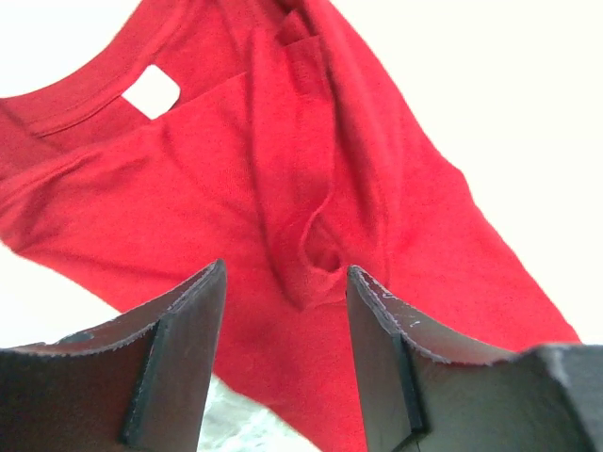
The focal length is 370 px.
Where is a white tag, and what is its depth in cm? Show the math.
Location: (154, 93)
Opposite edges: (137, 79), (170, 109)
Apparent span = sqrt((170 - 137)**2 + (109 - 79)**2) = 45 px
Physical span ~ 2.6 cm
Depth = focal length * physical span / apparent span = 370 * 2.6 / 45 = 21.4 cm
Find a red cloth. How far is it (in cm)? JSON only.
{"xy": [292, 167], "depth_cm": 24.2}
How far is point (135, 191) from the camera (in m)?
0.222
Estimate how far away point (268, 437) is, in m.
0.250
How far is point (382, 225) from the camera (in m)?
0.255
